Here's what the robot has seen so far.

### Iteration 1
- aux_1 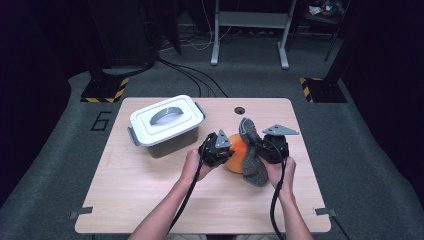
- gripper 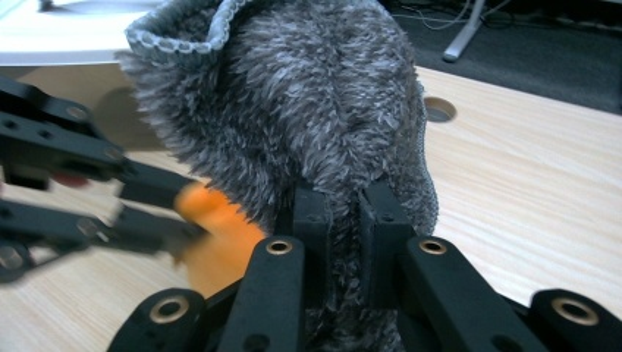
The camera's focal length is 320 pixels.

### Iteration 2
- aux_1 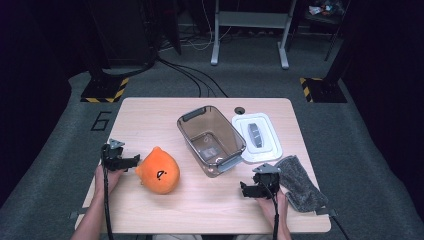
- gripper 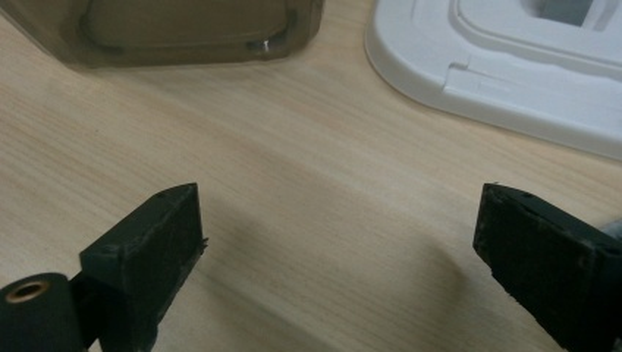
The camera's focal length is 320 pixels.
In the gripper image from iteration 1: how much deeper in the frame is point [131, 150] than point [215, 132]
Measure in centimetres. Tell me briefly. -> 26.5 centimetres more distance.
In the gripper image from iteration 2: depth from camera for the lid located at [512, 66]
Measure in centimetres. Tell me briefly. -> Estimated at 13.7 centimetres.
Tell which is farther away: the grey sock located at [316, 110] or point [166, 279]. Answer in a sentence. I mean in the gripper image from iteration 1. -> Point [166, 279] is further away.
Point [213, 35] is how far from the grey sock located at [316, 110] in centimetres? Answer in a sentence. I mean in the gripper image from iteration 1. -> My estimate is 3.4 centimetres.
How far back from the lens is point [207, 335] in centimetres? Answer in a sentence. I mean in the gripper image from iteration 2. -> That's 9.5 centimetres.
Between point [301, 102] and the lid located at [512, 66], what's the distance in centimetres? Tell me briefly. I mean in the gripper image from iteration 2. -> Roughly 9.3 centimetres.
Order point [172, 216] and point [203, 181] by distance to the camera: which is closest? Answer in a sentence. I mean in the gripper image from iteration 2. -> The closer one is point [172, 216].
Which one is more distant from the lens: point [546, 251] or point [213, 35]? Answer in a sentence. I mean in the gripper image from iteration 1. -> Point [546, 251], it's more distant.
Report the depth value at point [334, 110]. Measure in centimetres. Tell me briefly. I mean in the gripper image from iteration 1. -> About 9.2 centimetres.
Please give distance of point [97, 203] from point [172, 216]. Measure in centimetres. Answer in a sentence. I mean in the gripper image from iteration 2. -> The distance is about 6.3 centimetres.
